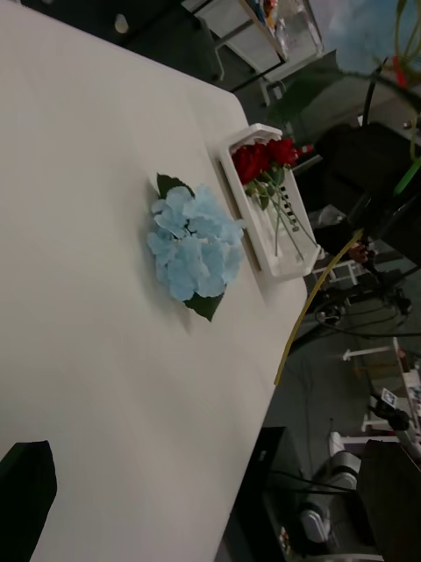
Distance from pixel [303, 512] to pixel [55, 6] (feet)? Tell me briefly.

Roughly 9.6 feet.

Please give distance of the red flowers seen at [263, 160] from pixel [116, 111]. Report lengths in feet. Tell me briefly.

About 1.4 feet.

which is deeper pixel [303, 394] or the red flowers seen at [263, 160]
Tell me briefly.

Pixel [303, 394].

